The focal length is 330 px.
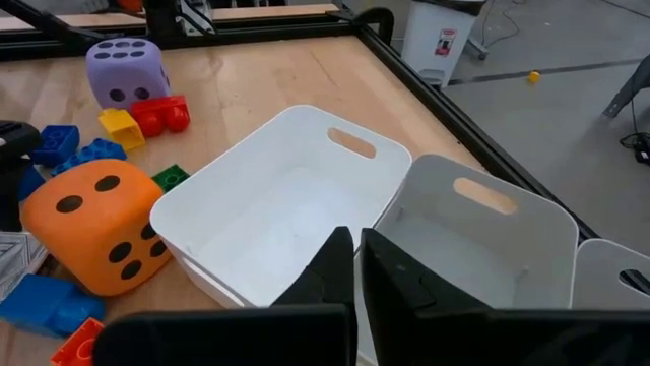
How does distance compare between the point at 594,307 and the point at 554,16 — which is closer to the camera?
the point at 594,307

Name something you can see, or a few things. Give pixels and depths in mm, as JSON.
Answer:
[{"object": "white tray", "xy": [274, 220], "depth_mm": 334}]

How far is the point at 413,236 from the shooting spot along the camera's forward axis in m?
0.332

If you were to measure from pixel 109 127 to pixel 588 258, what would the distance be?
0.482m

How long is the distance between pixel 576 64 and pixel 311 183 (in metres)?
3.215

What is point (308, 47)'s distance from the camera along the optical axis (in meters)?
0.623

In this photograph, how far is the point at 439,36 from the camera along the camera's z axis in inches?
78.10

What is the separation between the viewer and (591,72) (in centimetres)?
256.9

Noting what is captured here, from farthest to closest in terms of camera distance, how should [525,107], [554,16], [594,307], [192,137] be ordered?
[554,16]
[525,107]
[192,137]
[594,307]

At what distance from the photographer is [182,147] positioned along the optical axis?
402 mm

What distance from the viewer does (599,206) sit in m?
1.576

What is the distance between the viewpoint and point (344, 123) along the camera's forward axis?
0.328 metres

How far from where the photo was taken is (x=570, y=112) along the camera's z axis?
7.037 ft

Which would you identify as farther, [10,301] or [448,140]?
[448,140]

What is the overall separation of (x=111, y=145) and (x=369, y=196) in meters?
0.291

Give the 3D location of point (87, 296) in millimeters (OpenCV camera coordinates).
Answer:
(-187, 87, 254)

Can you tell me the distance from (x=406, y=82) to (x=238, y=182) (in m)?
0.365

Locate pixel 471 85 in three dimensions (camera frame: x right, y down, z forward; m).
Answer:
(1.007, -0.691, 2.287)
